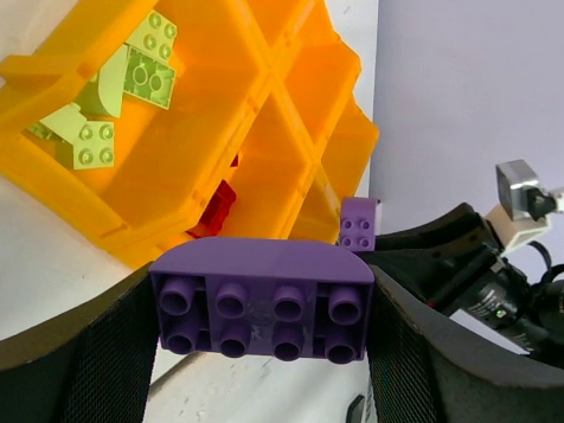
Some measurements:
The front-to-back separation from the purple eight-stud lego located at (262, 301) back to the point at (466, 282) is 26 centimeters.
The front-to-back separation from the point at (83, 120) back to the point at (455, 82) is 46 centimeters.
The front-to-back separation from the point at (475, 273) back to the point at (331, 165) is 21 centimeters.
